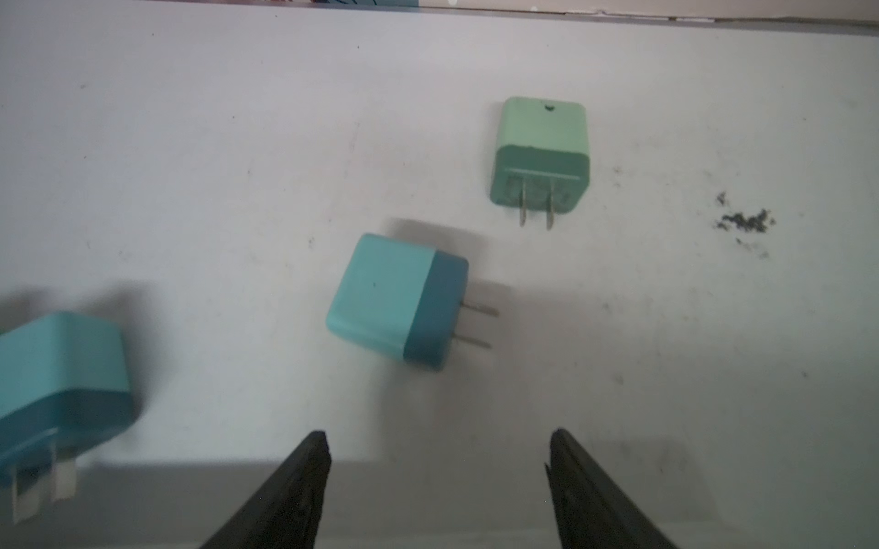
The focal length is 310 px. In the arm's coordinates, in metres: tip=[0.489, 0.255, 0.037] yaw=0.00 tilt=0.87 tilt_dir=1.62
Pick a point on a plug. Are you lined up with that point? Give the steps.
Plug: at (541, 155)
Where the gripper would land if lowered vertically: (439, 437)
Gap right in the picture: about 0.047 m
Gap up in the picture: about 0.105 m
Picture right, in the arm's axes = (cos(yaw), sin(yaw)) = (cos(0.00), sin(0.00)) = (1.000, 0.000)
Picture up, in the arm's axes = (-sin(yaw), cos(yaw)) = (0.000, 1.000)
Move = gap right * picture right + gap up * picture up = 0.047 * (1.000, 0.000) + 0.105 * (0.000, 1.000) = (0.047, 0.105) m
Target = tip + move = (0.489, 0.255) + (0.047, 0.105) = (0.536, 0.360) m
Distance to move = sqrt(0.047^2 + 0.105^2) = 0.115 m
Lined up (within 0.02 m)? 0.115 >= 0.02, so no
